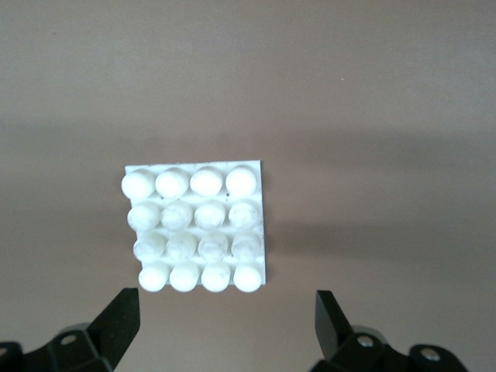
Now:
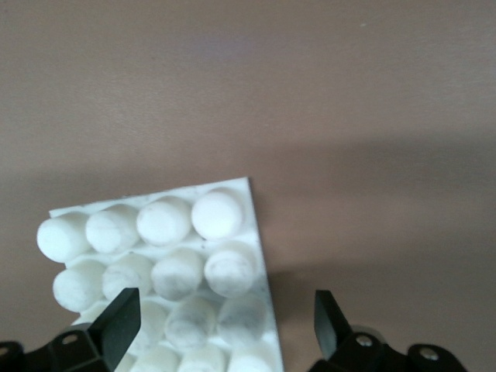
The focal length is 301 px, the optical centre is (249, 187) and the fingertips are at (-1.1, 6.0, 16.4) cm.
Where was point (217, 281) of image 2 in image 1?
[236, 220]
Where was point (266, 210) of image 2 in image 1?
[269, 182]
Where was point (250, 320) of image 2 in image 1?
[253, 245]
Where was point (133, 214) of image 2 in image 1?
[186, 175]
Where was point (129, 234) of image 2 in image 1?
[184, 187]
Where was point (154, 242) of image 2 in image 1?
[200, 193]
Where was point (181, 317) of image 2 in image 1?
[211, 240]
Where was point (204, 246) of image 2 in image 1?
[227, 200]
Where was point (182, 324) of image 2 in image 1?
[211, 245]
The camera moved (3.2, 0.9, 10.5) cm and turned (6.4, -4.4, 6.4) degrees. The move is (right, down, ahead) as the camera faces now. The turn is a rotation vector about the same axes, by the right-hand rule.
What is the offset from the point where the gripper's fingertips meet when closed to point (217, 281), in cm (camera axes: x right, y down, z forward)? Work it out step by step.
Same point in image 1: (236, 220)
Lens distortion: small
Without the rotation = (236, 220) rotated by (-6.4, 4.4, -6.4) degrees = (265, 255)
Parallax in x = 265 - 217 = 48 px
Pixels from centre = 265 - 249 = 16 px
Depth = (focal length · move right - pixels from centre · move ahead) / parallax = (301 · 3.2 - 16 · 10.5) / 48 = (963.2 - 168) / 48 = 795.2 / 48 = 16.6 cm
Right of the camera = (x - centre x) · depth / focal length = (217 - 249) · 16.6 / 301 = -1.8 cm
Down from the camera = (y - centre y) · depth / focal length = (281 - 187) · 16.6 / 301 = 5.2 cm
From the fingertips = (right, down, depth) - fingertips = (-1.8, 5.2, 16.6) - (-1.1, 6.0, 16.4) = (-0.7, -0.8, 0.2) cm
Would closing now pinch that exact spot? yes
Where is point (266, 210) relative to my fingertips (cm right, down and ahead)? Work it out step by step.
Same point in image 1: (269, 182)
Lens distortion: small
Without the rotation = (269, 182) rotated by (-6.4, 4.4, -6.4) degrees = (294, 212)
Parallax in x = 294 - 266 = 28 px
Pixels from centre = 294 - 249 = 45 px
Depth = (focal length · move right - pixels from centre · move ahead) / parallax = (301 · 3.2 - 45 · 10.5) / 28 = (963.2 - 472.5) / 28 = 490.7 / 28 = 17.5 cm
Right of the camera = (x - centre x) · depth / focal length = (266 - 249) · 17.5 / 301 = 1.0 cm
Down from the camera = (y - centre y) · depth / focal length = (210 - 187) · 17.5 / 301 = 1.3 cm
From the fingertips = (right, down, depth) - fingertips = (1.0, 1.3, 17.5) - (-1.1, 6.0, 16.4) = (2.1, -4.7, 1.1) cm
Would closing now pinch that exact spot? no
